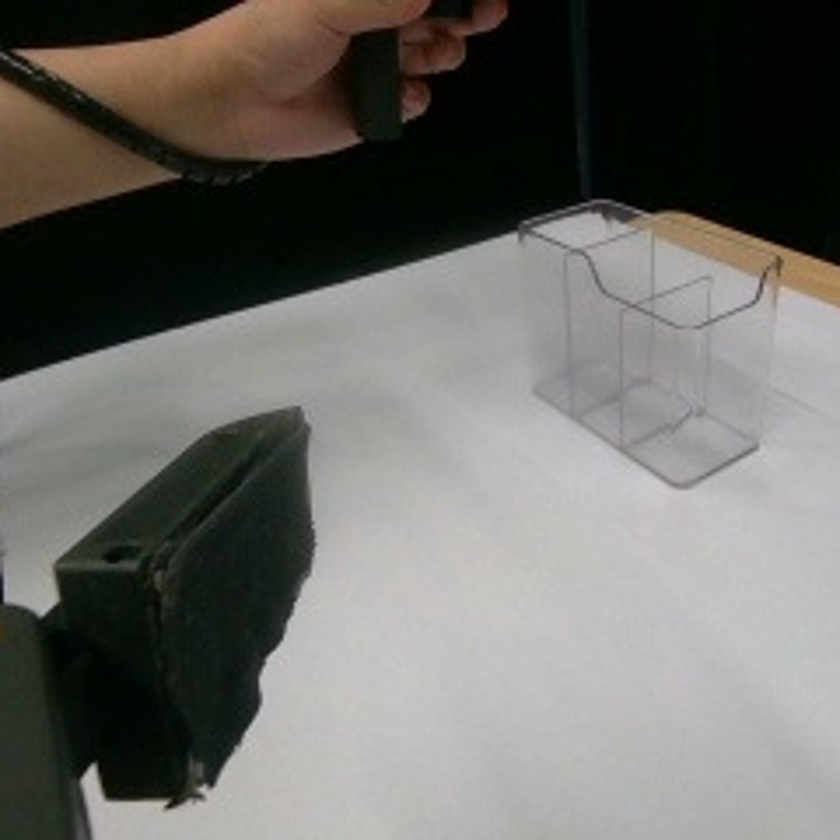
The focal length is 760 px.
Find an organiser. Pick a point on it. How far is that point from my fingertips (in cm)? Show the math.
Where the fingertips would meet: at (587, 463), depth ≈ 11.2 cm
Organiser: at (624, 327), depth ≈ 34.9 cm
Forward = object depth − fingertip depth = 34.9 − 11.2 = 23.7 cm
Right of the fingertips ≈ 3.6 cm
Down from the fingertips ≈ -4.9 cm
Total distance = √(forward² + right² + down²) = √(23.7² + 3.6² + (-4.9)²) = 24.5 cm
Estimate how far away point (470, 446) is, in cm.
40.8
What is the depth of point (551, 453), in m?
0.399
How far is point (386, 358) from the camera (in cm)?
49.9
